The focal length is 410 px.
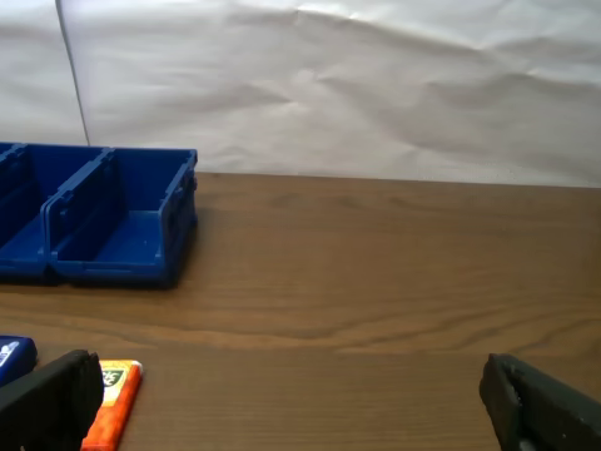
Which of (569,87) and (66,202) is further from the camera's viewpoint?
(569,87)

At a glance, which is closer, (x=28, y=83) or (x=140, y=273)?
(x=140, y=273)

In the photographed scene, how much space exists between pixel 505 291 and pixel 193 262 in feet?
0.948

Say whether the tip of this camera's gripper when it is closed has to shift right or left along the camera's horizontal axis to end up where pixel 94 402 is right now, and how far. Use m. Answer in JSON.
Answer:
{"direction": "left", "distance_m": 0.048}

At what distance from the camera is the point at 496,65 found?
19.36 inches

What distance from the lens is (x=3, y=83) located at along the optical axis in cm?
52.7

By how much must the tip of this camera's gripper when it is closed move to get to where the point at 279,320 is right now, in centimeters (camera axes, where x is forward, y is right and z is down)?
(23.1, -1.7, 4.6)

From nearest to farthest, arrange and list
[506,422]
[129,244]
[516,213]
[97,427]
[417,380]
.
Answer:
[506,422] → [97,427] → [417,380] → [129,244] → [516,213]

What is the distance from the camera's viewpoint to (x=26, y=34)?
50.0 cm

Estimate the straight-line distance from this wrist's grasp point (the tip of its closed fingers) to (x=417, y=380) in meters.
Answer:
0.218

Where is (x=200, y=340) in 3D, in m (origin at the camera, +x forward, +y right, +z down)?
(0.307, -0.075, 0.087)

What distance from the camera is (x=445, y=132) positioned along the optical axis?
0.533m

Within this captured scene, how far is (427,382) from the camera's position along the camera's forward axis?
0.283 meters

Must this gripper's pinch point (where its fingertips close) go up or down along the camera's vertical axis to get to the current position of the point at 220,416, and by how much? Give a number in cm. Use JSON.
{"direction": "down", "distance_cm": 9.0}

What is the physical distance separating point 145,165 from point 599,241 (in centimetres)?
50.0

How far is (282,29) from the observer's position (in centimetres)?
48.4

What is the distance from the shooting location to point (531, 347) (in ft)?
1.029

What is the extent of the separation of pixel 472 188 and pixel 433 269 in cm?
20.5

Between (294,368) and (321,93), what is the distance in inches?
13.99

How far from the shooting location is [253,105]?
528mm

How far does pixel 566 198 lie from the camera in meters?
0.533

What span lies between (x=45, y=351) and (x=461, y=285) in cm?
34.5

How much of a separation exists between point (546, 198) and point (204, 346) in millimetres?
470

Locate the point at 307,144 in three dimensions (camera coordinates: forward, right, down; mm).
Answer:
(546, 9, -107)

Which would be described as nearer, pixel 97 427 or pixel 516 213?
pixel 97 427

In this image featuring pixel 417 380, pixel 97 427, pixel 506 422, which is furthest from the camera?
pixel 417 380

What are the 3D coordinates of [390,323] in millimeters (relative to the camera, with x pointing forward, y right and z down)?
(329, 72, 79)
